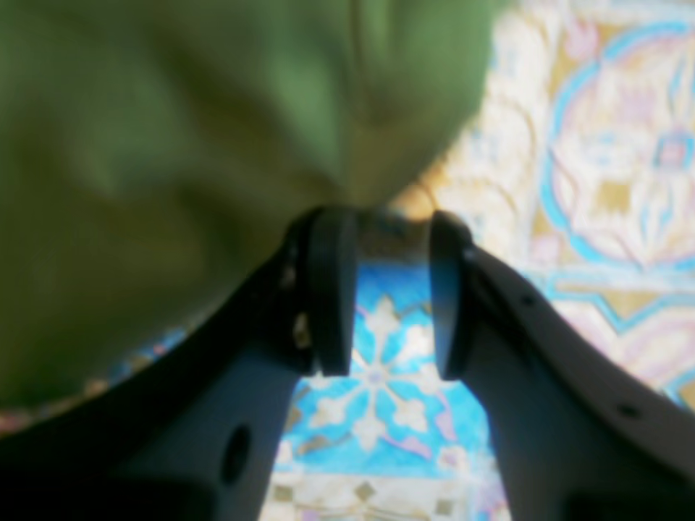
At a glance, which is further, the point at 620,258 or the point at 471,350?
the point at 620,258

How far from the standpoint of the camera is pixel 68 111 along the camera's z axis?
12.2 cm

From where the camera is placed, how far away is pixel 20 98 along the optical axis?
0.399ft

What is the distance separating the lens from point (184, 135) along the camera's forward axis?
12.2 centimetres

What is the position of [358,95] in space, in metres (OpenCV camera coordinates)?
(0.004, -0.048, 0.115)

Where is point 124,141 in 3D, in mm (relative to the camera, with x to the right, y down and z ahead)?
(-65, -35, 123)

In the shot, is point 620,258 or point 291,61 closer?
point 291,61

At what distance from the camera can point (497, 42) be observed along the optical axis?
12.5cm

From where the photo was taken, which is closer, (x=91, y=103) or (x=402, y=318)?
(x=91, y=103)

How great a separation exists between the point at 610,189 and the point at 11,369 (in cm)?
21.2

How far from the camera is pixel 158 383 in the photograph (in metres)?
0.063

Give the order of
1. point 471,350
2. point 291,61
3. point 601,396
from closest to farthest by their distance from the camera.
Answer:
point 601,396
point 471,350
point 291,61

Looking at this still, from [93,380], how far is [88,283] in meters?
0.035

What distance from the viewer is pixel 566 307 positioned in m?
0.139

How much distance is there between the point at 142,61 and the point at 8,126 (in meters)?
0.044

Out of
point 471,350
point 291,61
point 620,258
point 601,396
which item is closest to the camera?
point 601,396

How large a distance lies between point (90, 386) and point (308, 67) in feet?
0.414

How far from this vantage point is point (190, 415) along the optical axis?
2.25 inches

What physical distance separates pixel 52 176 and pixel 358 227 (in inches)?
3.67

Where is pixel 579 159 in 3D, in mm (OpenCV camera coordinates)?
(80, -35, 129)

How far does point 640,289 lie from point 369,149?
0.365 ft

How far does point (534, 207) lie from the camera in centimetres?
13.4

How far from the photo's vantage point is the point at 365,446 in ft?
0.520
